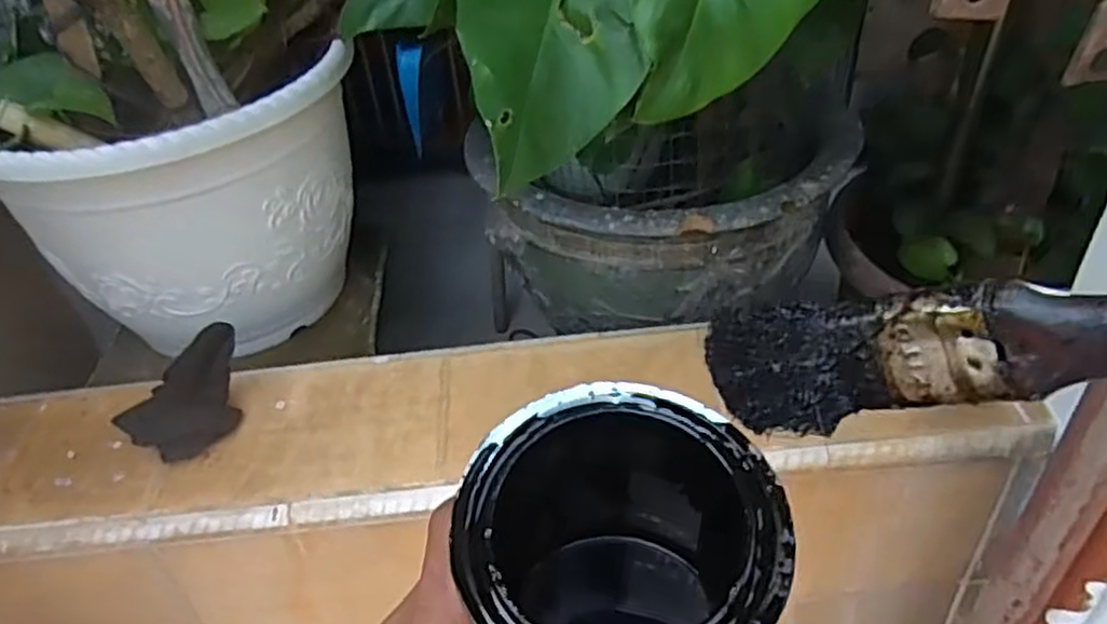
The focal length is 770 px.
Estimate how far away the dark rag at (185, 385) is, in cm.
70.1
